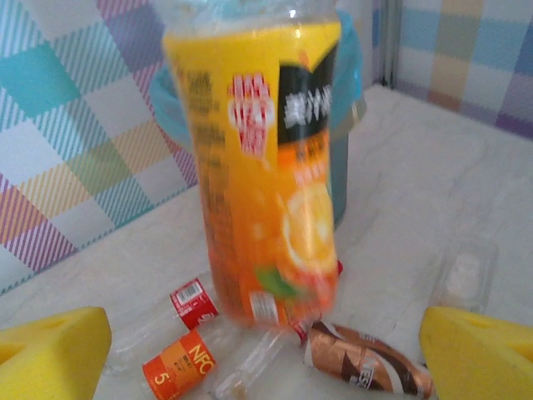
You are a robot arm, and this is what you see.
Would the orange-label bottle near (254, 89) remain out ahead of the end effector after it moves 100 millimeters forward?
No
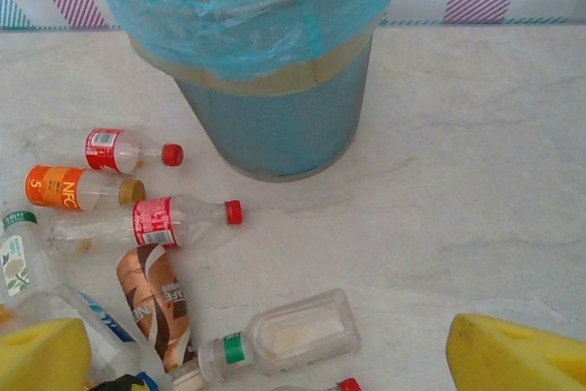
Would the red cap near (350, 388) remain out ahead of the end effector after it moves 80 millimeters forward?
Yes
